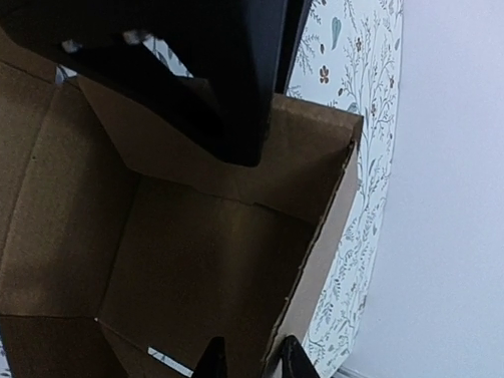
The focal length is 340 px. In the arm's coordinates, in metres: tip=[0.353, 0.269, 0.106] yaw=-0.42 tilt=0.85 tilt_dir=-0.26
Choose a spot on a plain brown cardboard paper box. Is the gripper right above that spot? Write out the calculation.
Plain brown cardboard paper box: at (94, 257)
Going straight down, the gripper lands at: (102, 244)
Error right in the image ≈ -0.006 m
Error up in the image ≈ -0.005 m
Image right, in the arm's axes = (cos(yaw), sin(yaw)) = (cos(-0.42), sin(-0.42)) = (0.913, -0.408)
Image up, in the arm's axes = (-sin(yaw), cos(yaw)) = (0.408, 0.913)
Move = error right · image right + error up · image up = -0.006 · (0.913, -0.408) + (-0.005) · (0.408, 0.913) = (-0.008, -0.002) m
New position = tip + move = (0.353, 0.269) + (-0.008, -0.002) = (0.345, 0.267) m
Length of the move = √((-0.008)² + (-0.002)²) = 0.008 m
Lined up (within 0.02 m)? 0.008 < 0.02, so yes
